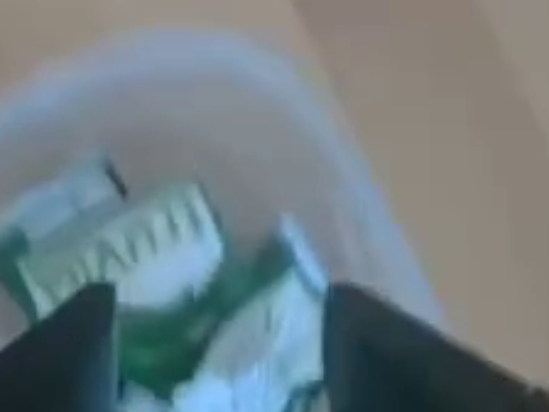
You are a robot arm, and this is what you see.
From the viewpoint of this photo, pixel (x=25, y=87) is 18 centimeters away.
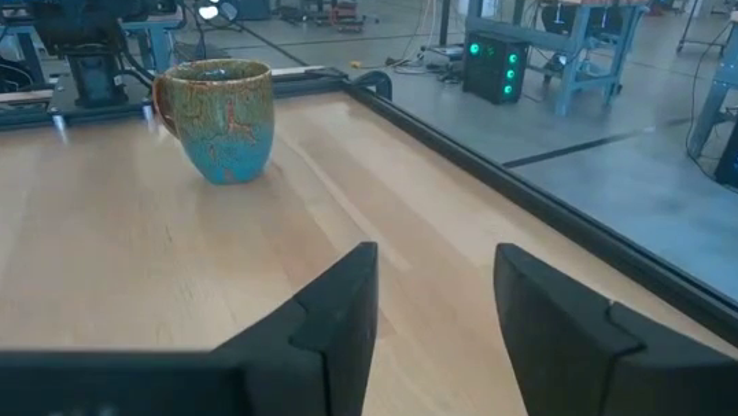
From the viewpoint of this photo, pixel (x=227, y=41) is 396 centimeters away.
